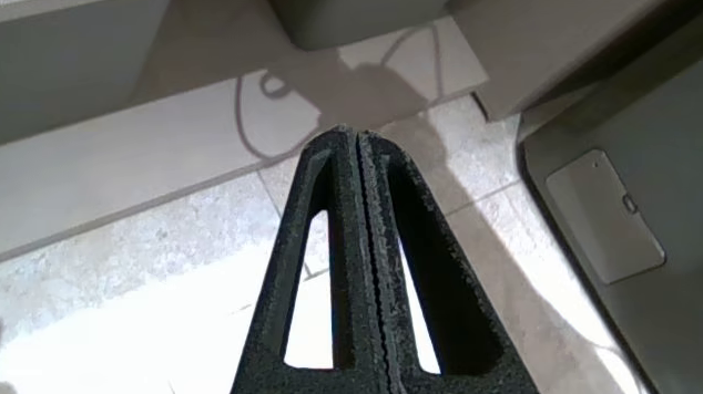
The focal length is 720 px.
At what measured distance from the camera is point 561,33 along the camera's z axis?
0.899m

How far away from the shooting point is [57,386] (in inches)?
28.01

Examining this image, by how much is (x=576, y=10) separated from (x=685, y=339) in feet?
1.358

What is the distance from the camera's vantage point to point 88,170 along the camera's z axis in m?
0.780

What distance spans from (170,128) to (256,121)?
4.41 inches

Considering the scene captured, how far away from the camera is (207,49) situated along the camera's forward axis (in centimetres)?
90.5

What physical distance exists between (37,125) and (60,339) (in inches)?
8.95

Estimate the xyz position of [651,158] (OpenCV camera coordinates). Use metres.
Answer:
(0.341, -0.044, 0.855)

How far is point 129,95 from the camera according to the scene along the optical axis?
805 millimetres

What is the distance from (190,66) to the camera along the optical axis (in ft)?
2.905

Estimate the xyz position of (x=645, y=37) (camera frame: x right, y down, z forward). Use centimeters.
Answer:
(35.4, -19.4, 89.9)

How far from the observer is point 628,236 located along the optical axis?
91.2 centimetres

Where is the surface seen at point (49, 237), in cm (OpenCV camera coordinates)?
(-32.2, 4.3, 74.4)

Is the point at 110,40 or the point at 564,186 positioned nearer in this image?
the point at 110,40

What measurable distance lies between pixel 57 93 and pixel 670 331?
763 millimetres

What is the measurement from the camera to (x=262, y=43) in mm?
944

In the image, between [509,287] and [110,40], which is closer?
[110,40]

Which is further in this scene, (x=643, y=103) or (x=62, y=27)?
(x=643, y=103)

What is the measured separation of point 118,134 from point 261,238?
0.210 m

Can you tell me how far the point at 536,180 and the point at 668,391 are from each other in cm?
31.4

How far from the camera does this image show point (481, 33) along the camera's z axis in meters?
0.992
